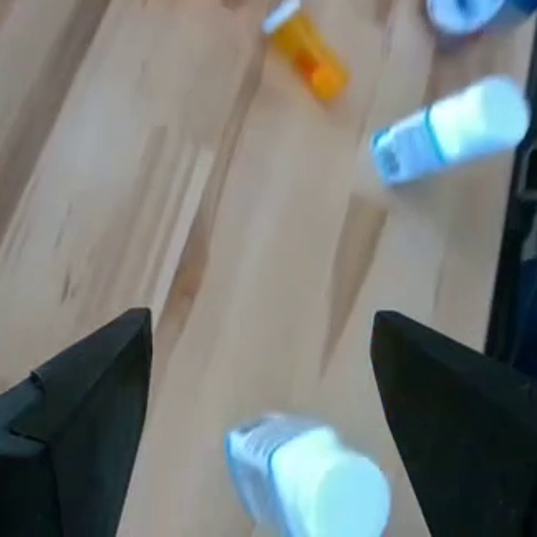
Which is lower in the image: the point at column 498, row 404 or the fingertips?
In the image, the point at column 498, row 404 appears lower than the fingertips.

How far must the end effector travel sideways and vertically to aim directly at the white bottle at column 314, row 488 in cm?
Needs 2.8 cm to the right and 12.3 cm down to point at the white bottle at column 314, row 488.

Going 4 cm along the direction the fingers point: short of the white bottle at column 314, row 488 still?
Yep

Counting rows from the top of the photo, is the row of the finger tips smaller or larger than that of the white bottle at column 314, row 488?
The row number is smaller for the finger tips.

